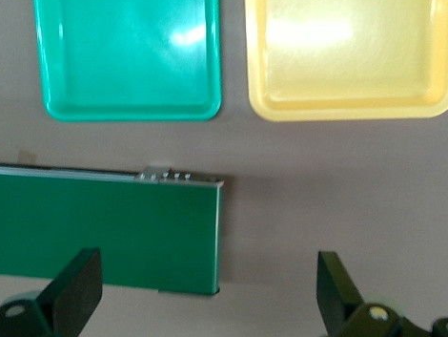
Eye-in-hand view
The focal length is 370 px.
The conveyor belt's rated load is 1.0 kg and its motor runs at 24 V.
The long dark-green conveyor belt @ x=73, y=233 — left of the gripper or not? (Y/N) Y
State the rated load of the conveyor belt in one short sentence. The conveyor belt's rated load is 1.0 kg.
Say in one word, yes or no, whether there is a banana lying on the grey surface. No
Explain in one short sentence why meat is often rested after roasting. Resting lets the juices settle back into the meat so it stays moist when cut.
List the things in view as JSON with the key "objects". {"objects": ["green tray", "yellow tray", "dark green conveyor belt", "black gripper fingers", "grey surface"]}
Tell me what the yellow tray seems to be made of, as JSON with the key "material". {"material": "plastic"}
